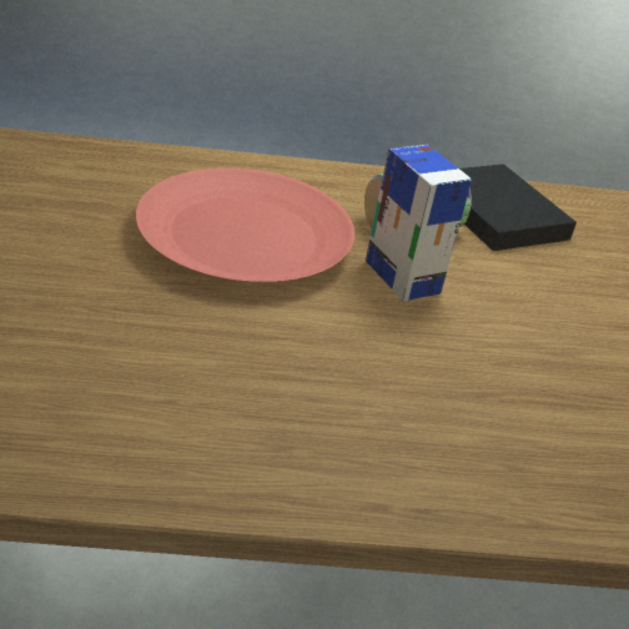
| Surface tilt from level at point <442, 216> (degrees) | 90 |
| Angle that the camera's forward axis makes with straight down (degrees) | 54 |
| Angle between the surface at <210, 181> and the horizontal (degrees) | 26 |
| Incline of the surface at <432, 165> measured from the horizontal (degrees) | 0 |
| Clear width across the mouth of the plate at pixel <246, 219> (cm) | 24.9 |
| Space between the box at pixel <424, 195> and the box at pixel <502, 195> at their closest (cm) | 11.6 |
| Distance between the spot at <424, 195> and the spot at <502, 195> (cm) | 28.2 |
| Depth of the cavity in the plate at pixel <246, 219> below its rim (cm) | 1.9 |
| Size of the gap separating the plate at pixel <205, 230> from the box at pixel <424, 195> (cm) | 1.7 |
